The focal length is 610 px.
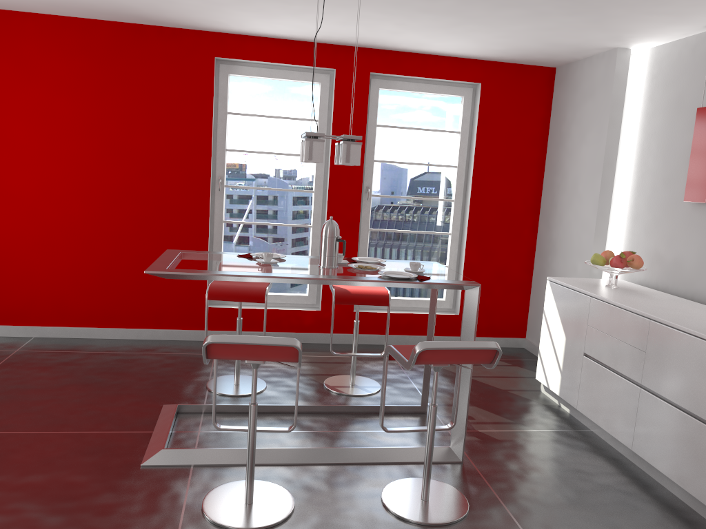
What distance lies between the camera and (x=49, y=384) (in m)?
4.09

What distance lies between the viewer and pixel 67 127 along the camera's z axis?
16.1ft

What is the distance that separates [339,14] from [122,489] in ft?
10.6

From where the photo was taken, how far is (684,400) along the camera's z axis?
3.05 m

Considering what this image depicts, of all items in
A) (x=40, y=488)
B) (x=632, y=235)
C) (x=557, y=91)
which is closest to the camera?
(x=40, y=488)

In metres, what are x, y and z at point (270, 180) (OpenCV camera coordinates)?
(-0.72, -0.73, 5.36)

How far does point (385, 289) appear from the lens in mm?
4302

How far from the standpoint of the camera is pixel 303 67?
17.1 ft

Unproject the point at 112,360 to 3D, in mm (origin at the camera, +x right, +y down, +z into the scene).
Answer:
(-1832, 733, 4662)

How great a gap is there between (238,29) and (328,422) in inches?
124

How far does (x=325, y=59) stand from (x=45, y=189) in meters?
2.54

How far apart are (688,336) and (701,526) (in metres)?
0.89

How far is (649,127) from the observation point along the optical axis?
14.8ft

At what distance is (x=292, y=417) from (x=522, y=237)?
2.96 m

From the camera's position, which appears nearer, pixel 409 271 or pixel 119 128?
pixel 409 271

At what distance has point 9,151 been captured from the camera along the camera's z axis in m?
4.88

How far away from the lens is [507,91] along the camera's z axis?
5.45m

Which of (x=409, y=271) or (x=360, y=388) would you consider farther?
(x=360, y=388)

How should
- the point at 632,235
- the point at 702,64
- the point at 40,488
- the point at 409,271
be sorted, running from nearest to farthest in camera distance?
the point at 40,488
the point at 409,271
the point at 702,64
the point at 632,235

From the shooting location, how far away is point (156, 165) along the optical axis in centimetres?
507

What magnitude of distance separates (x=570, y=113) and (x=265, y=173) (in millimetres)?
2665

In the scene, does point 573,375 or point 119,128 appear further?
point 119,128

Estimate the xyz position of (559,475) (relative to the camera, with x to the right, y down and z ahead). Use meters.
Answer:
(1.11, 1.14, 3.29)
